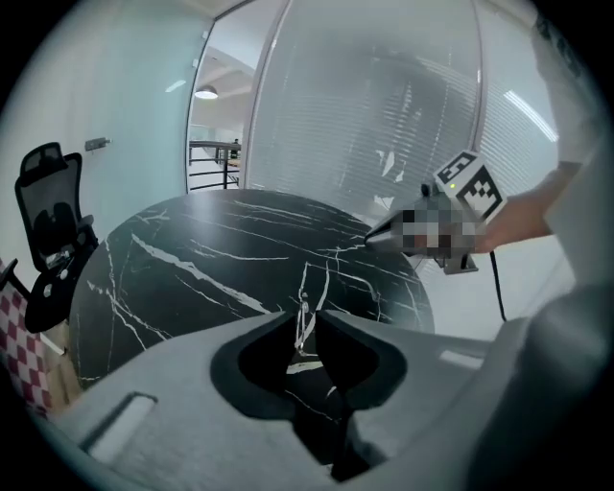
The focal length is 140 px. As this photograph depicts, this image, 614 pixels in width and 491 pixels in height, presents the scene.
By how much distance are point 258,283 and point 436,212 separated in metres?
0.262

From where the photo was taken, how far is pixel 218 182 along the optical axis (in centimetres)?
180.2

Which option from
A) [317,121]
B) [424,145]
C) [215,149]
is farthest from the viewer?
[215,149]

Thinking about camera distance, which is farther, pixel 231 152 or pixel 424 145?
pixel 231 152

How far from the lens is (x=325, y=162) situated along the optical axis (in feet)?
2.039

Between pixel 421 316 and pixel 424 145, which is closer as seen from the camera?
pixel 421 316

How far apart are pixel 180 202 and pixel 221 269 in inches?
14.26

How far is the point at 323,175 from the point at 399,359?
71.4 cm

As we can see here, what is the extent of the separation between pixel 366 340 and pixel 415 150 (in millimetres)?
723

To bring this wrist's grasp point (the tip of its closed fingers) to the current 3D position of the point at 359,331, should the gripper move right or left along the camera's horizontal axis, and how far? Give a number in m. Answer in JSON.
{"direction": "right", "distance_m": 0.019}

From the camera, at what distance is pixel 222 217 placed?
13.76 inches

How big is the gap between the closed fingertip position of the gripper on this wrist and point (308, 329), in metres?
0.073

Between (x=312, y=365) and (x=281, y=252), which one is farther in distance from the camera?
(x=281, y=252)

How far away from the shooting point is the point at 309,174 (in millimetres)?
673

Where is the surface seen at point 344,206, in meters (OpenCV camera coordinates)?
(0.180, -0.179, 0.673)

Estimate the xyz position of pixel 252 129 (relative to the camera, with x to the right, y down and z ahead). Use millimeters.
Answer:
(-314, -655, 677)

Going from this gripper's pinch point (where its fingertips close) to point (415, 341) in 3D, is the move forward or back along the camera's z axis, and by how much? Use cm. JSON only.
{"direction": "back", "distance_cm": 6.0}

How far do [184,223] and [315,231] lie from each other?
334 mm

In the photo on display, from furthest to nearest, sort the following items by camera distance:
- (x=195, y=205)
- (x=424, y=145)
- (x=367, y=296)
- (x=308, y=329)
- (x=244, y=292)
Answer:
(x=424, y=145), (x=195, y=205), (x=367, y=296), (x=244, y=292), (x=308, y=329)

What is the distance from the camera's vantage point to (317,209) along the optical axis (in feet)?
1.822

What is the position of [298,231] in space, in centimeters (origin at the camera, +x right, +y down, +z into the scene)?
(-2.2, -3.1, 37.1)

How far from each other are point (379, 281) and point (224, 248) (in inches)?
12.23

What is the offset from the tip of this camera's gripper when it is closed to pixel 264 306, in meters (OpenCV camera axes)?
(-0.065, 0.029, 0.067)

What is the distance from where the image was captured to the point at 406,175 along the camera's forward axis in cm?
51.2

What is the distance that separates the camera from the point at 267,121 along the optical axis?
63.0cm

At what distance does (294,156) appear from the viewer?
664 millimetres

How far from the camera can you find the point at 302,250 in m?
0.305
